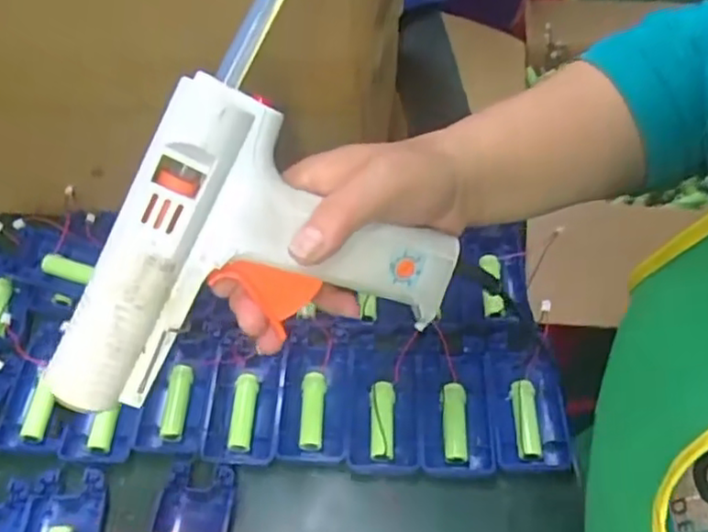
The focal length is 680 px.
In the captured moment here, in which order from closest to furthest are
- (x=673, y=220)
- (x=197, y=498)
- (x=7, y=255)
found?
1. (x=197, y=498)
2. (x=7, y=255)
3. (x=673, y=220)

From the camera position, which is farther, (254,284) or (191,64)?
(191,64)

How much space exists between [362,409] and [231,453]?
87mm

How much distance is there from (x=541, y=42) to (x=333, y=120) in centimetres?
51.9

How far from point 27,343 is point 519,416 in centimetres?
34.1

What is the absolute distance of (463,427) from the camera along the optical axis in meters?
0.422

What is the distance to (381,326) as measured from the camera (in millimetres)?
468

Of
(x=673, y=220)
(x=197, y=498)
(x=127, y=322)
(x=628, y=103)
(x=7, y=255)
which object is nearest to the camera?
(x=127, y=322)

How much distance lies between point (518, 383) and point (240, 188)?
22.4cm

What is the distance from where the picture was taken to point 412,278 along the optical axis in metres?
0.349

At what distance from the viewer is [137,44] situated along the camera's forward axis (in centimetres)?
41.0

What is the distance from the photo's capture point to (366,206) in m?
0.316

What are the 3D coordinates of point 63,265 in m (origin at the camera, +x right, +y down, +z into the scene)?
(-0.214, 0.000, 0.497)

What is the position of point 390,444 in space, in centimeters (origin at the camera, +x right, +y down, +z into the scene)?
(2.2, 11.0, 41.5)

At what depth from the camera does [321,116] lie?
0.433 metres

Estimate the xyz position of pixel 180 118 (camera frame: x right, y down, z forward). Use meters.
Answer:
(-0.078, -0.066, 0.304)

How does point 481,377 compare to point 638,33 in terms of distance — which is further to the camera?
point 481,377

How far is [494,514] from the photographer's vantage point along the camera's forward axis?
0.403 m

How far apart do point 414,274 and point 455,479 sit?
5.67 inches

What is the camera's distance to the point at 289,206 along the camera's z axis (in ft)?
1.079

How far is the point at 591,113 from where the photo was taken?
37.0 cm

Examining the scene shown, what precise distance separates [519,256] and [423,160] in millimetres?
191

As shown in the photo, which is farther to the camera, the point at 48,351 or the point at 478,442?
the point at 48,351
